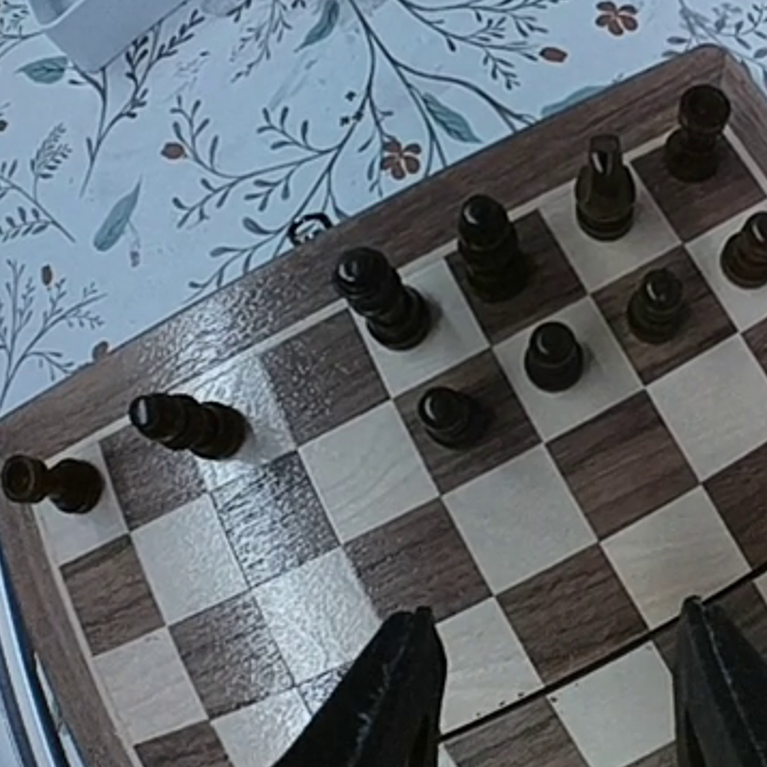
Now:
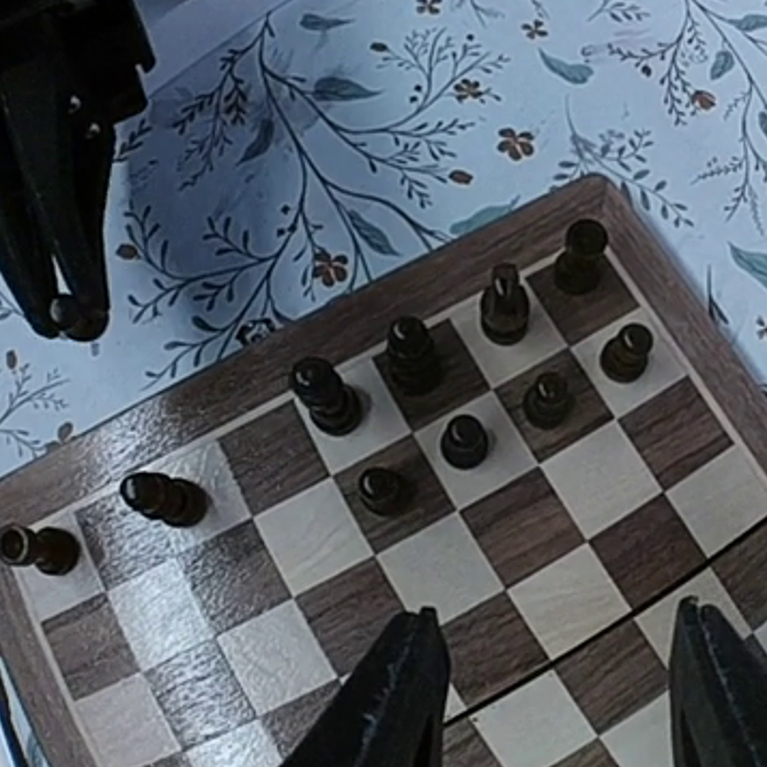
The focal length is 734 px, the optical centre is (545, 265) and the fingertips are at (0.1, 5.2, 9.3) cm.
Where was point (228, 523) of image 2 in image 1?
[269, 455]
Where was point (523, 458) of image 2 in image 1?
[625, 379]
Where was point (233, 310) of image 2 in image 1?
[288, 209]
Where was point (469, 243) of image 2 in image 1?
[563, 122]
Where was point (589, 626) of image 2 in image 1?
[699, 589]
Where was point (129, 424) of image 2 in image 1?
[165, 338]
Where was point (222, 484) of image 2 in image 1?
[263, 408]
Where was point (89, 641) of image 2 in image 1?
[109, 589]
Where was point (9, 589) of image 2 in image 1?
[28, 529]
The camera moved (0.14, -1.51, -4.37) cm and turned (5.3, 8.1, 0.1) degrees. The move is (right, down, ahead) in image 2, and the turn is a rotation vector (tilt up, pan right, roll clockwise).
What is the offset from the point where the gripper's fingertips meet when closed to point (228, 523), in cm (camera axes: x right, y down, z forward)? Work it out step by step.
In image 1: (269, 455)
Lens distortion: too large to triangulate
Estimated depth ≈ 21.5 cm
Right of the camera ≈ -10.4 cm
Down from the camera ≈ 8.5 cm
From the fingertips = (right, down, depth) − fingertips = (-10.4, 8.5, 21.5) − (0.1, 5.2, 9.3) = (-10.5, 3.3, 12.2) cm
Is that point where the fingertips would close? no
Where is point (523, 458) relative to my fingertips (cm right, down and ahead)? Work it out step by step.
In image 1: (625, 379)
Lens distortion: small
Corrected for the turn = (625, 379) rotated by (-5.3, -8.1, -0.1) degrees = (522, 449)
Parallax in y = 449 − 458 = -9 px, too small to triangulate
Estimated depth ≈ 23.4 cm
Right of the camera = (x − centre x) × depth ÷ focal length = (523 − 545) × 23.4 ÷ 734 = -0.7 cm
Down from the camera = (y − centre y) × depth ÷ focal length = (458 − 265) × 23.4 ÷ 734 = 6.2 cm
From the fingertips = (right, down, depth) − fingertips = (-0.7, 6.2, 23.4) − (0.1, 5.2, 9.3) = (-0.8, 1.0, 14.1) cm
Is that point where the fingertips would close? no
